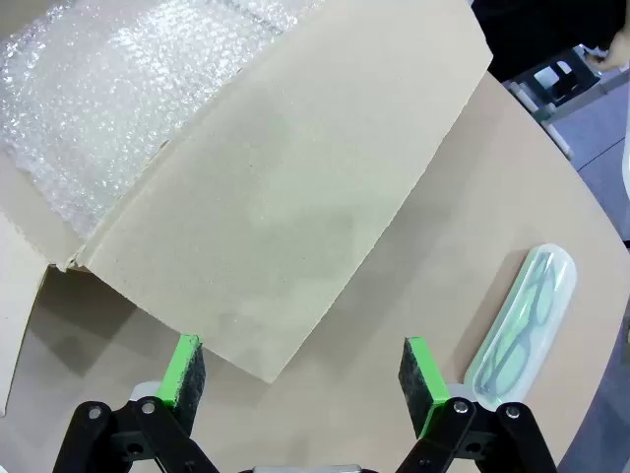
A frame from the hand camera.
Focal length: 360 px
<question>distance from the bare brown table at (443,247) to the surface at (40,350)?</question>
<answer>Around 352 mm.</answer>
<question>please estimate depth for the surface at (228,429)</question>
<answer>Around 234 mm.</answer>
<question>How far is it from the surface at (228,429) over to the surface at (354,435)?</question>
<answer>Around 91 mm.</answer>
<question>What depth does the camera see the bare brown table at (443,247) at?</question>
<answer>Around 255 mm.</answer>
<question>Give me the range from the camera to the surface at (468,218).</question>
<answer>Around 258 mm.</answer>
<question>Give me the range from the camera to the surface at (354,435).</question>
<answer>Around 232 mm.</answer>
